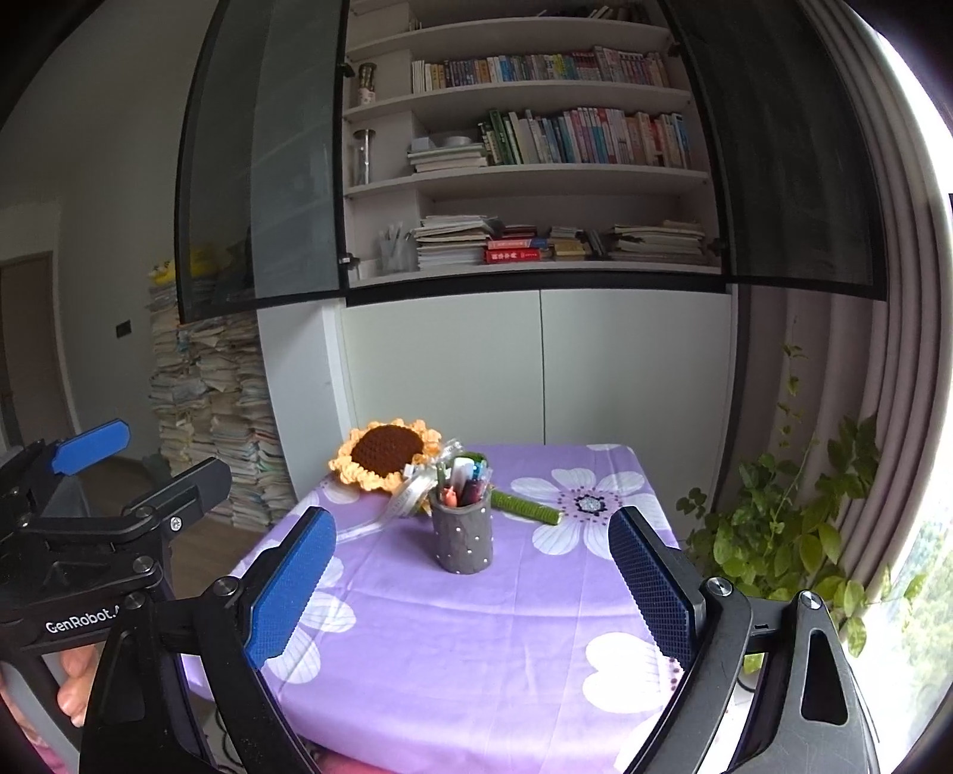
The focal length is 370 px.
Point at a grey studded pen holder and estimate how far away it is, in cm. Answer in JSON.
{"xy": [461, 530], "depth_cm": 38.8}
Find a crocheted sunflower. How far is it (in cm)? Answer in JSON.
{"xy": [372, 458], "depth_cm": 60.4}
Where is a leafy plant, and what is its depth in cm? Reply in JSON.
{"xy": [775, 544], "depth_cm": 46.8}
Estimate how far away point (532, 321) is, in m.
0.86
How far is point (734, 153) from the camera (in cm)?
57.9
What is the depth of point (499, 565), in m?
0.42
